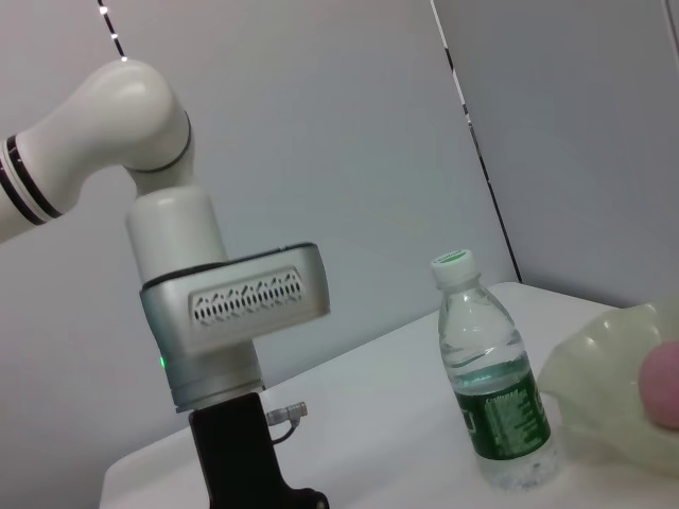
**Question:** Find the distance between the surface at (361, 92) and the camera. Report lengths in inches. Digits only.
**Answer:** 33.5

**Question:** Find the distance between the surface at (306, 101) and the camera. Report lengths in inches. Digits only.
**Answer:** 32.8

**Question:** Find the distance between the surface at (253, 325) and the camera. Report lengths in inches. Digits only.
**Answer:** 15.1

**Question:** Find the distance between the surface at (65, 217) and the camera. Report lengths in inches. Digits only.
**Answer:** 30.6

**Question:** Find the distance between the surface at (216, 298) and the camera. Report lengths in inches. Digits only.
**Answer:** 15.0

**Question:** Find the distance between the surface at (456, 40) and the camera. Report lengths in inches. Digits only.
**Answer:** 33.0

